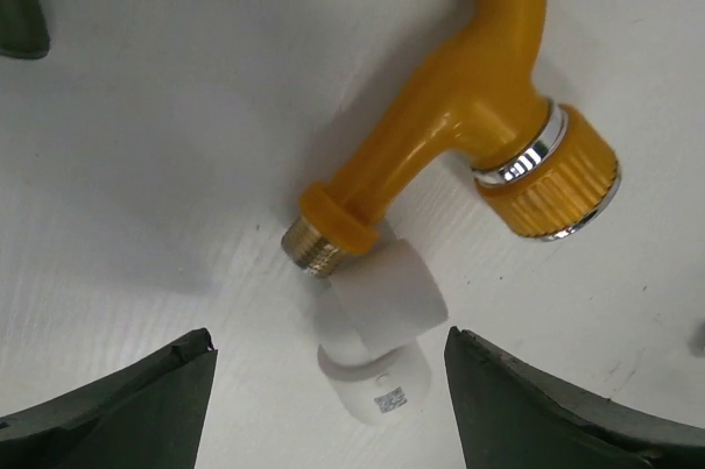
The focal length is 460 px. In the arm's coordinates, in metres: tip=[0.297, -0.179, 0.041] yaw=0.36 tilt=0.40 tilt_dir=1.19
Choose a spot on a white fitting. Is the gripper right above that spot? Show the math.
White fitting: at (382, 301)
Spot straight below the gripper: (320, 315)
Offset right in the picture ≈ 0.016 m
Offset up in the picture ≈ 0.012 m
Picture right, in the arm's axes = (cos(yaw), sin(yaw)) = (cos(0.36), sin(0.36)) = (0.936, 0.352)
Picture up, in the arm's axes = (-sin(yaw), cos(yaw)) = (-0.352, 0.936)
Move = offset right × picture right + offset up × picture up = 0.016 × (0.936, 0.352) + 0.012 × (-0.352, 0.936) = (0.011, 0.017) m
Target = tip + move = (0.297, -0.179) + (0.011, 0.017) = (0.308, -0.162) m
Distance to move = √(0.011² + 0.017²) = 0.02025 m
Lined up (within 0.02 m)? 0.02025 ≥ 0.02, so no
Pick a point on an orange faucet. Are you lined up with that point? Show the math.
Orange faucet: at (545, 169)
Spot straight below the gripper: (320, 315)
Offset right in the picture ≈ 0.063 m
Offset up in the picture ≈ 0.052 m
Picture right, in the arm's axes = (cos(yaw), sin(yaw)) = (cos(0.36), sin(0.36)) = (0.936, 0.352)
Picture up, in the arm's axes = (-sin(yaw), cos(yaw)) = (-0.352, 0.936)
Move = offset right × picture right + offset up × picture up = 0.063 × (0.936, 0.352) + 0.052 × (-0.352, 0.936) = (0.041, 0.071) m
Target = tip + move = (0.297, -0.179) + (0.041, 0.071) = (0.338, -0.108) m
Distance to move = √(0.041² + 0.071²) = 0.082 m
Lined up (within 0.02 m)? 0.082 ≥ 0.02, so no
